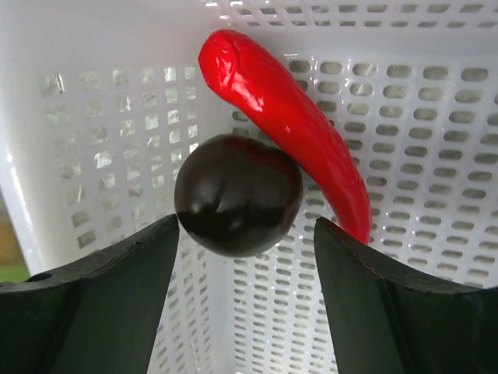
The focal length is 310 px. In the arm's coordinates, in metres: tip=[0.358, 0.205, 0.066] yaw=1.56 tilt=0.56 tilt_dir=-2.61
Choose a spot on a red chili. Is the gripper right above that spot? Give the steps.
Red chili: at (239, 69)
Going straight down, the gripper lands at: (244, 223)
Offset right in the picture ≈ -0.006 m
Offset up in the picture ≈ 0.070 m
Picture right, in the arm's axes = (cos(yaw), sin(yaw)) = (cos(1.56), sin(1.56)) = (0.011, 1.000)
Picture up, in the arm's axes = (-sin(yaw), cos(yaw)) = (-1.000, 0.011)
Move = offset right × picture right + offset up × picture up = -0.006 × (0.011, 1.000) + 0.070 × (-1.000, 0.011) = (-0.070, -0.005) m
New position = tip + move = (0.358, 0.205) + (-0.070, -0.005) = (0.288, 0.200) m
Distance to move = √((-0.070)² + (-0.005)²) = 0.070 m
Lined up (within 0.02 m)? 0.070 ≥ 0.02, so no
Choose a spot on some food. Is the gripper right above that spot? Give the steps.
Food: at (239, 186)
Going straight down, the gripper lands at: (244, 223)
Offset right in the picture ≈ 0.001 m
Offset up in the picture ≈ 0.023 m
Picture right, in the arm's axes = (cos(yaw), sin(yaw)) = (cos(1.56), sin(1.56)) = (0.011, 1.000)
Picture up, in the arm's axes = (-sin(yaw), cos(yaw)) = (-1.000, 0.011)
Move = offset right × picture right + offset up × picture up = 0.001 × (0.011, 1.000) + 0.023 × (-1.000, 0.011) = (-0.023, 0.001) m
New position = tip + move = (0.358, 0.205) + (-0.023, 0.001) = (0.335, 0.206) m
Distance to move = √((-0.023)² + 0.001²) = 0.023 m
Lined up (within 0.02 m)? 0.023 ≥ 0.02, so no
